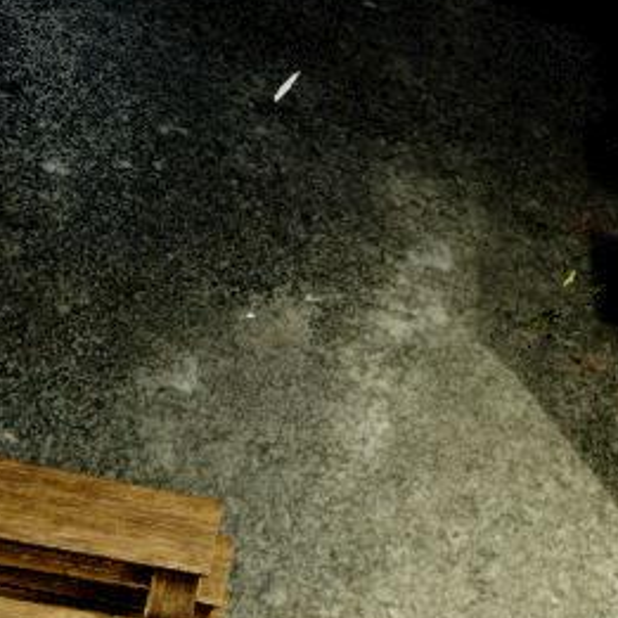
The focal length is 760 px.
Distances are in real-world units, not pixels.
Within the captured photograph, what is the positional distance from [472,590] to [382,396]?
1.00m

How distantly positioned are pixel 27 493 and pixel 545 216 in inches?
151

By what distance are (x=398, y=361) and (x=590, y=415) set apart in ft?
3.57

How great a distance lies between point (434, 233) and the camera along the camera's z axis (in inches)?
172

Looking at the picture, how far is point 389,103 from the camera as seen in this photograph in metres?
4.92

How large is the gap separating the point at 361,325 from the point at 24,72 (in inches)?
85.3

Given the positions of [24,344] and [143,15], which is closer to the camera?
[24,344]

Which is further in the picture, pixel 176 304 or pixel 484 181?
pixel 484 181

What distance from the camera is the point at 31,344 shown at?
130 inches

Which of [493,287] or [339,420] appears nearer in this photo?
[339,420]

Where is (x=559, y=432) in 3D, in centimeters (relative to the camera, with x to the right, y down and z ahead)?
(130, 64, 376)

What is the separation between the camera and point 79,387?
324cm

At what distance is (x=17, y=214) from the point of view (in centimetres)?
368

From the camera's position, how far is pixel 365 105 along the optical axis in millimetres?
4839

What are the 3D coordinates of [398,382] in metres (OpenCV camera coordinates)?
(0.45, 0.38, 3.68)

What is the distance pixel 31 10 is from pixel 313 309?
2.30 m

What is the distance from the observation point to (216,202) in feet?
13.3

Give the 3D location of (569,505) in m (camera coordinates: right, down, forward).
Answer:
(1.28, 0.96, 3.51)

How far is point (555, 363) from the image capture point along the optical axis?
4.02m

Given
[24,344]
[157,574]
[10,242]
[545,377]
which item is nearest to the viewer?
[157,574]

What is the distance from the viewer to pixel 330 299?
3874 mm

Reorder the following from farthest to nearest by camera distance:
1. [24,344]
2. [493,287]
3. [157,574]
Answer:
[493,287]
[24,344]
[157,574]

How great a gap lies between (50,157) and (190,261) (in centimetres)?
86
